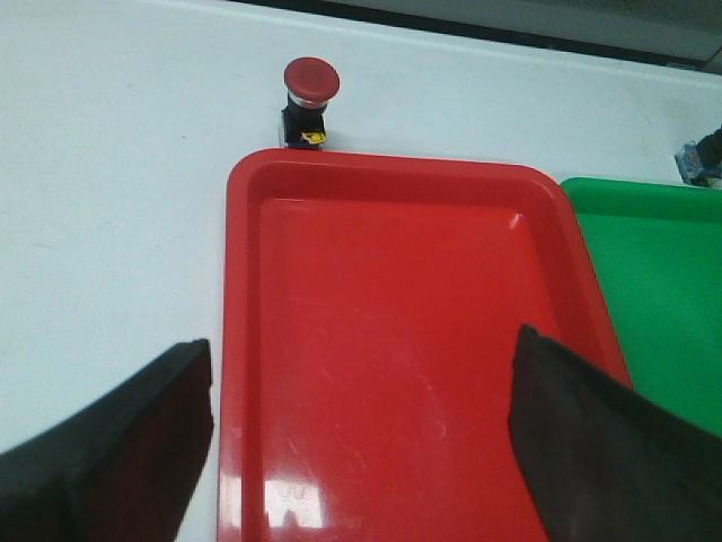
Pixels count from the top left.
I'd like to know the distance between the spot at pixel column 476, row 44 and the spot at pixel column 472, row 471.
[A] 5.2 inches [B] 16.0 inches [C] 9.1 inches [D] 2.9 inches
[B] 16.0 inches
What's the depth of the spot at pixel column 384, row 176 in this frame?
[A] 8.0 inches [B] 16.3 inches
[B] 16.3 inches
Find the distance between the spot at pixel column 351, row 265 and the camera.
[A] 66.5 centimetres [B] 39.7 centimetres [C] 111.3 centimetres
[B] 39.7 centimetres
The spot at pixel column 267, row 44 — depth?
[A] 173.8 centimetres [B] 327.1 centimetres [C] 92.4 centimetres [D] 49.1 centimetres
[D] 49.1 centimetres
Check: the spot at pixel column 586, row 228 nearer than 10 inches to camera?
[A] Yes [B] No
[B] No
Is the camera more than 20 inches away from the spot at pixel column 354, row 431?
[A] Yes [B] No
[B] No
